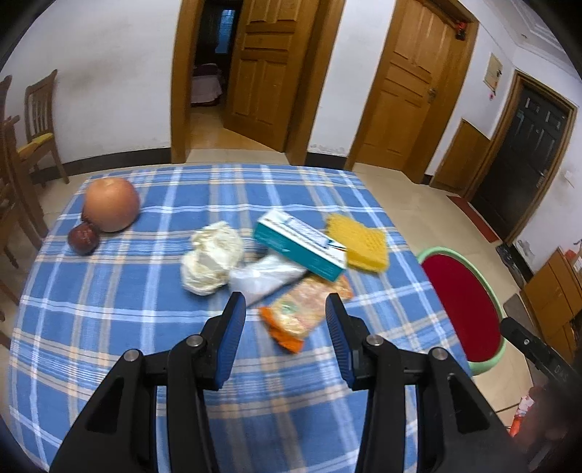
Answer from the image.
Q: Would the point at 409,316 be more than 0.3 m from the camera in this shot? Reply YES or NO.
A: NO
Q: Would the point at 323,146 be more than 3 m from the camera in this shot? Reply YES or NO.
A: NO
Q: Would the point at 165,293 be more than 0.3 m from the camera in this shot? Reply YES or NO.
A: NO
Q: Would the point at 227,132 be more than 1 m from the camera in this shot? Reply YES or NO.
A: YES
Q: Would the point at 141,377 be more than 0.1 m from the camera in this shot? Reply YES or NO.
A: NO
Q: Would the point at 280,122 be more than 2.6 m from the camera in this shot? Reply YES or NO.
A: NO
Q: Please report the distance between the lens and the point at 414,121. (Unit: m) No need to be exact.
A: 1.7 m
Q: Tell me the distance between the point at 280,122 and the point at 409,316. (Unit: m) No need to be exact.
A: 1.8 m
